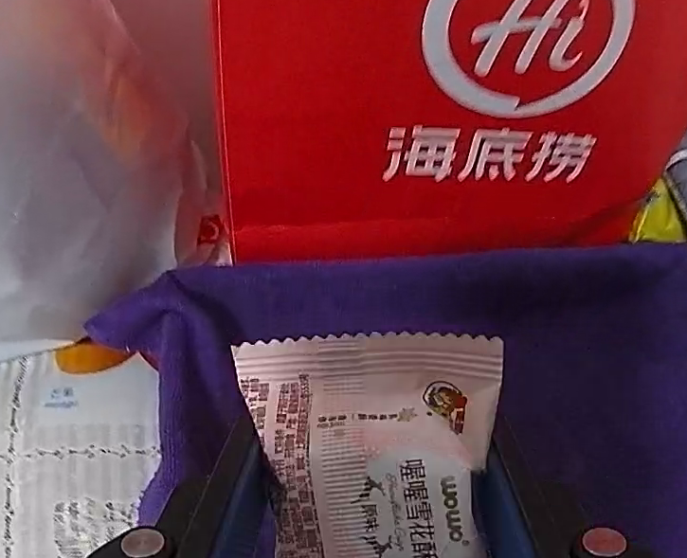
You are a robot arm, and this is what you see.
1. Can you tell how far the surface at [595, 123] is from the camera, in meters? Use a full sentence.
Looking through the camera, the surface at [595, 123] is about 0.232 m away.
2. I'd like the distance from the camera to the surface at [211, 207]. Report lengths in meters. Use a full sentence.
In this image, the depth of the surface at [211, 207] is roughly 0.313 m.
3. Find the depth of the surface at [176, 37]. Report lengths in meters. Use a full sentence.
The estimated depth of the surface at [176, 37] from the camera is 0.283 m.
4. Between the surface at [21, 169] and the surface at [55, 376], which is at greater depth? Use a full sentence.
In terms of distance to the camera, between the surface at [21, 169] and the surface at [55, 376] the larger belongs to the surface at [55, 376].
